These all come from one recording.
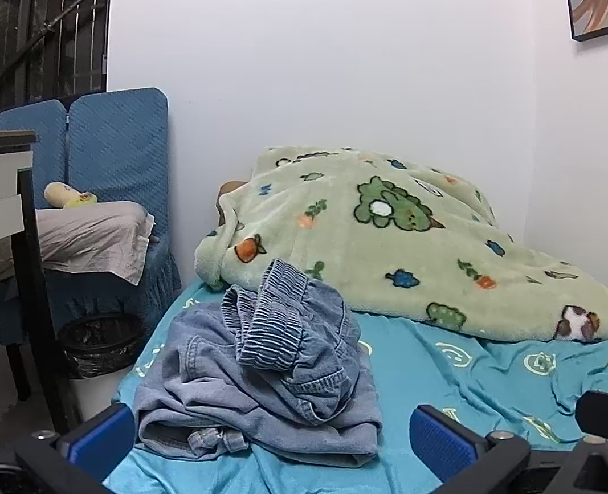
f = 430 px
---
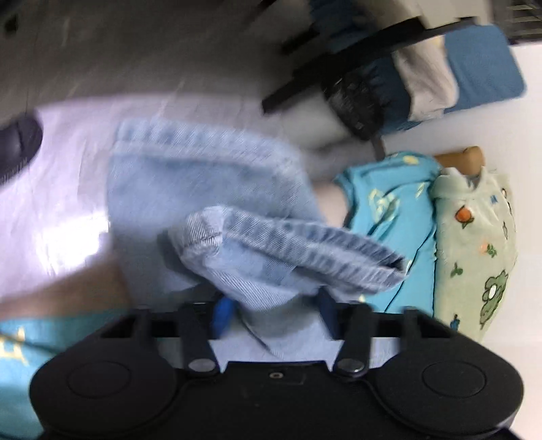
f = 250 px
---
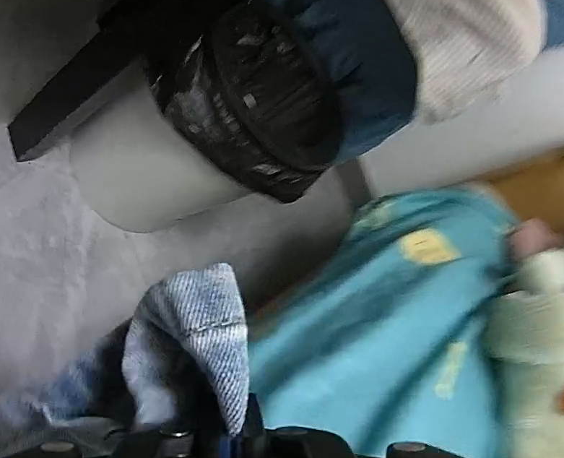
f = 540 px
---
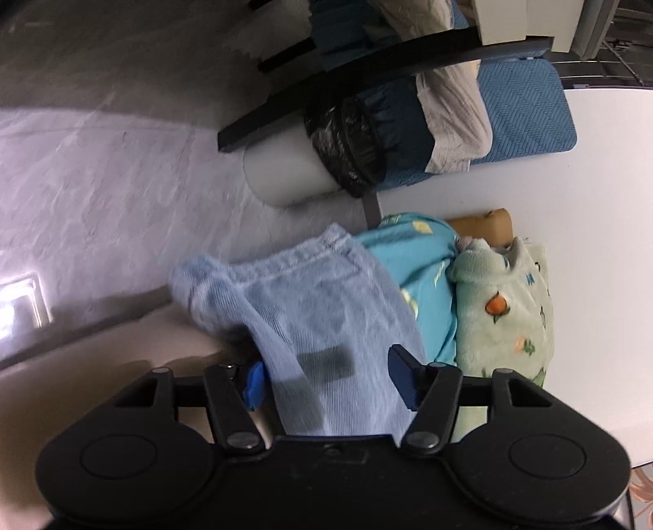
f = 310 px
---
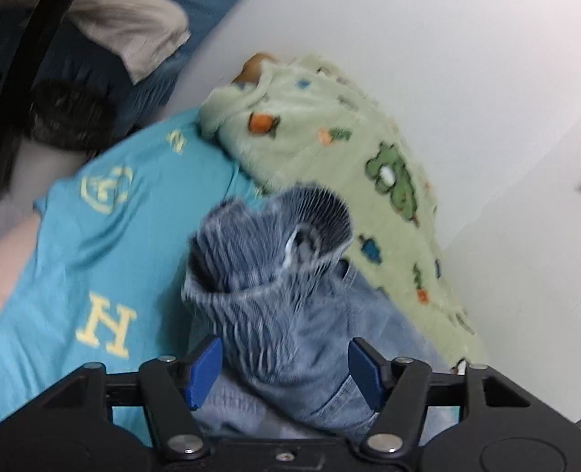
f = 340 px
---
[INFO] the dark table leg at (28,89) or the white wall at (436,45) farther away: The white wall
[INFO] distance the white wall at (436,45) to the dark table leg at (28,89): 1.20 m
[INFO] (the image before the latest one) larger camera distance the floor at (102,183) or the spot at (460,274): The spot at (460,274)
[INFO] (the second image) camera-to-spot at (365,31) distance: 0.58 m
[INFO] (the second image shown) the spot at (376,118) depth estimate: 0.71 m
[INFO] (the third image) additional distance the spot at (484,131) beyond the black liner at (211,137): 0.45 m
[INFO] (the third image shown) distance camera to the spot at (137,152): 0.56 m
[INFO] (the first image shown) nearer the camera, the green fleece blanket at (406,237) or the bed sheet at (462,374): The bed sheet
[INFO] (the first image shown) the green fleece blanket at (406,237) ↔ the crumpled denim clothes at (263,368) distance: 0.51 m
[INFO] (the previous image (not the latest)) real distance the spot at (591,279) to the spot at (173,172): 1.33 m
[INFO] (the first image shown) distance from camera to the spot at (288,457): 0.37 m
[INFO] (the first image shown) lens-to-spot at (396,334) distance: 0.66 m
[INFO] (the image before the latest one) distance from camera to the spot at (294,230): 0.80 m
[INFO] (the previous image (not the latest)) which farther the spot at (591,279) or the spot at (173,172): The spot at (591,279)
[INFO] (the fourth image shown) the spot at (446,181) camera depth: 1.01 m
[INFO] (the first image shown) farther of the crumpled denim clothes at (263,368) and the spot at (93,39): The spot at (93,39)
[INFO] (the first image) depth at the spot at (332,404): 0.37 m
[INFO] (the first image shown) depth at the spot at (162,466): 0.34 m
